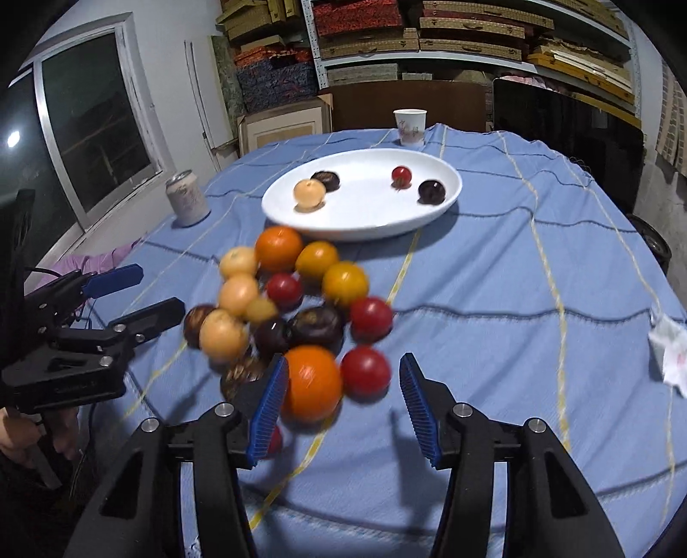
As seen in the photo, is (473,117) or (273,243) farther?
(473,117)

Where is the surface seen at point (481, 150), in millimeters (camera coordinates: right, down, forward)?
(296, -309, 458)

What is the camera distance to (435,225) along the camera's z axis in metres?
0.281

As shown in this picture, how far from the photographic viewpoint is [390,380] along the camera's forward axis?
0.541ft

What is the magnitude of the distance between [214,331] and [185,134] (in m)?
1.557

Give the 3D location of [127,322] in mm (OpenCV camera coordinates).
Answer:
(-119, 16, 108)

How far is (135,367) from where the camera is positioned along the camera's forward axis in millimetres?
195

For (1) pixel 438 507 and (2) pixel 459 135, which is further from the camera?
(2) pixel 459 135

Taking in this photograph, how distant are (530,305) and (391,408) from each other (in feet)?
0.473

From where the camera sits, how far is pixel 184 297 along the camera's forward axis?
257 millimetres

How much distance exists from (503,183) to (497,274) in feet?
0.767

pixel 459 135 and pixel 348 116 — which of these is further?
pixel 348 116

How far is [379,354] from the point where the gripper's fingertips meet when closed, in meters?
0.032

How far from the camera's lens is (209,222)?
0.389 meters

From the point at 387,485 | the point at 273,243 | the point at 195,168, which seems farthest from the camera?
the point at 195,168

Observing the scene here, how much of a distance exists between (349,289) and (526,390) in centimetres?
14.5

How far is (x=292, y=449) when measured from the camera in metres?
0.139

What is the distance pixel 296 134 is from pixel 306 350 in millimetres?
1520

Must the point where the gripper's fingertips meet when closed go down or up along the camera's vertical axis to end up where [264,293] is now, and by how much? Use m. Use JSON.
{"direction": "up", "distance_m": 0.036}

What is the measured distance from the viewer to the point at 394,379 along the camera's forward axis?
0.165 m

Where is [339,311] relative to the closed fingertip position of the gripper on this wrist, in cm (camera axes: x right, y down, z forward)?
(-0.5, -2.3, 6.3)

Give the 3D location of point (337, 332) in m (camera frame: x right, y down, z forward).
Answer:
(-0.005, 0.027, 0.179)

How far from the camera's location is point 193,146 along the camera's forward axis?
3.908 feet

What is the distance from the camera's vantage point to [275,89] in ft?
4.149

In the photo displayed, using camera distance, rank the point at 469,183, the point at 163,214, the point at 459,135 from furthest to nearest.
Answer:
1. the point at 163,214
2. the point at 459,135
3. the point at 469,183

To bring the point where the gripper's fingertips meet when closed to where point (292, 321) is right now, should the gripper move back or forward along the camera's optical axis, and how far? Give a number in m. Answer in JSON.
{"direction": "forward", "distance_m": 0.054}

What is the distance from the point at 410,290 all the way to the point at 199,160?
160.8 cm
